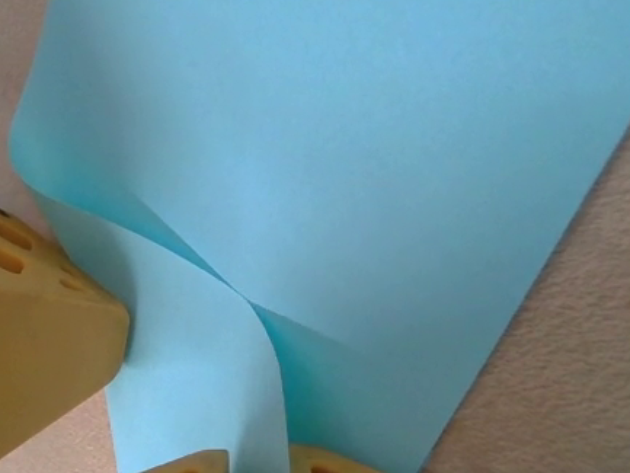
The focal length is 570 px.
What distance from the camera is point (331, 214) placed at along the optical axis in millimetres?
83

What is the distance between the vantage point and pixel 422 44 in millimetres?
73

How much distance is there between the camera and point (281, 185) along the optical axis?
87mm

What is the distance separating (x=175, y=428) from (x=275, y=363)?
1.15 inches

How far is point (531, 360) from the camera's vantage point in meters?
0.071

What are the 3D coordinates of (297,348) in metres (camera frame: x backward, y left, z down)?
(-0.089, 0.003, 0.018)

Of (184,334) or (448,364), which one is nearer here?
(448,364)

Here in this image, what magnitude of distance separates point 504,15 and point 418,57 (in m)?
0.011

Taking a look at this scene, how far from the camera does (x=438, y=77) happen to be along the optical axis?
0.072 m

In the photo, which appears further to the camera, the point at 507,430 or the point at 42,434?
the point at 42,434

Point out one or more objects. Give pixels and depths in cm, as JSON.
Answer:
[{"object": "curled paper", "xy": [373, 111], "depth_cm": 7.7}]

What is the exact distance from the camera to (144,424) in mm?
109

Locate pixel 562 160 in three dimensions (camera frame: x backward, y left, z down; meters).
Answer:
(-0.067, -0.027, -0.008)

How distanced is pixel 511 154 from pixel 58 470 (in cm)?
12.7

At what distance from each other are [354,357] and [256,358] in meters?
0.017

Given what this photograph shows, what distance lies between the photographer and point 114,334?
4.07 inches

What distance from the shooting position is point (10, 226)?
0.112 metres

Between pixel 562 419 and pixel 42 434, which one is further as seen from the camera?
pixel 42 434
